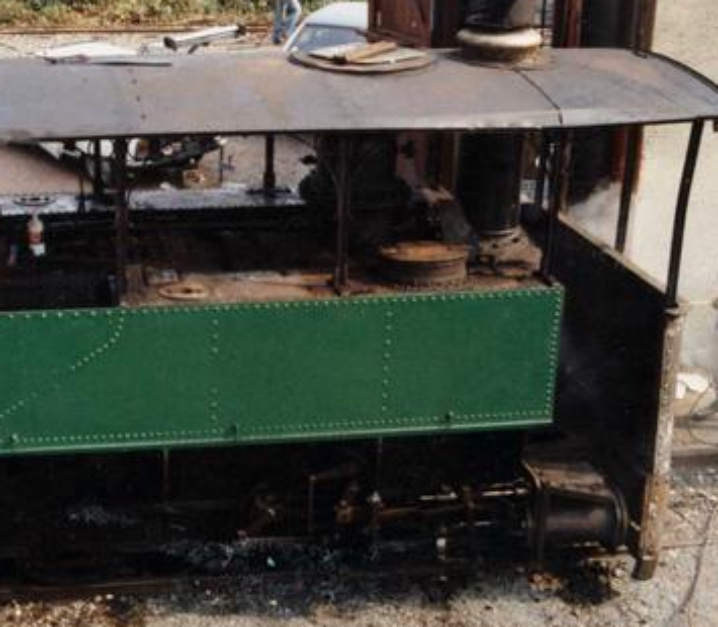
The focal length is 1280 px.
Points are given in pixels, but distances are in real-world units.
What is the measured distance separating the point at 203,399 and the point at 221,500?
0.76m

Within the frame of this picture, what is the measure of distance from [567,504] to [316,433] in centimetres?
147

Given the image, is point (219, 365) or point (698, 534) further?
point (698, 534)

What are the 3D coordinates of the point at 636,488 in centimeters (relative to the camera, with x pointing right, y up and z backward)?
(153, -96, -718)

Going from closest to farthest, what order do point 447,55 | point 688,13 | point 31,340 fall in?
point 31,340 < point 447,55 < point 688,13

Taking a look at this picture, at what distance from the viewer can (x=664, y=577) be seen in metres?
7.51

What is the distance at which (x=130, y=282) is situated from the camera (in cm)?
672

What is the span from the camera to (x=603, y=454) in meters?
7.53

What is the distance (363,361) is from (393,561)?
135cm

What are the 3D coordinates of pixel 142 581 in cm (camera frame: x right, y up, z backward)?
(-117, -144, -704)

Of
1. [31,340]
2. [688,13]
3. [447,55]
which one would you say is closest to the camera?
[31,340]

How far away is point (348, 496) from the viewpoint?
7026 millimetres

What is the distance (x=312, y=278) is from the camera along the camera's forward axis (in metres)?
6.97

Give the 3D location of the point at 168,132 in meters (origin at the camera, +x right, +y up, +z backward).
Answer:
(-0.88, 0.83, -5.86)

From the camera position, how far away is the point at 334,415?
6.67 m

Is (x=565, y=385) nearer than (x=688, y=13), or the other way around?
(x=565, y=385)

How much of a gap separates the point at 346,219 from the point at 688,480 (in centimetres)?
346

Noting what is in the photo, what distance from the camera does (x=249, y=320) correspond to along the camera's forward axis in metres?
6.45

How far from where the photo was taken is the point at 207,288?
6719 millimetres

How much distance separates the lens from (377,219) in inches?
301

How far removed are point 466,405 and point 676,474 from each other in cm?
255

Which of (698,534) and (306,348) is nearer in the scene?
(306,348)

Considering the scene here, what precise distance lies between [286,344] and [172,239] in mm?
1479
